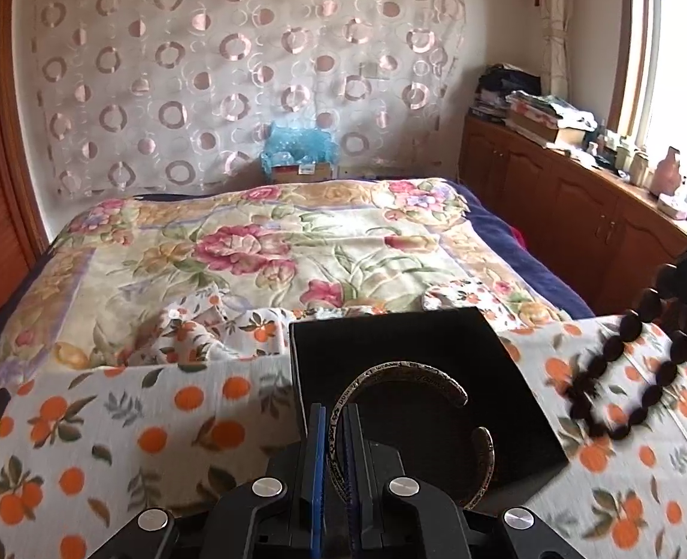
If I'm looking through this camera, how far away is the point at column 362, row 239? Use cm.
102.3cm
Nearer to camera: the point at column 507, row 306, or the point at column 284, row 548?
The point at column 284, row 548
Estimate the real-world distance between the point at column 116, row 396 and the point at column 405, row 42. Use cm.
201.0cm
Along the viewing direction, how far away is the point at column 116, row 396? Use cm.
22.3cm
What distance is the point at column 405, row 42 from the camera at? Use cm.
163.9cm
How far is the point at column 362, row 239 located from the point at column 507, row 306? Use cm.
43.4cm
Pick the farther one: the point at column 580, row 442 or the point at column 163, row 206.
The point at column 163, row 206
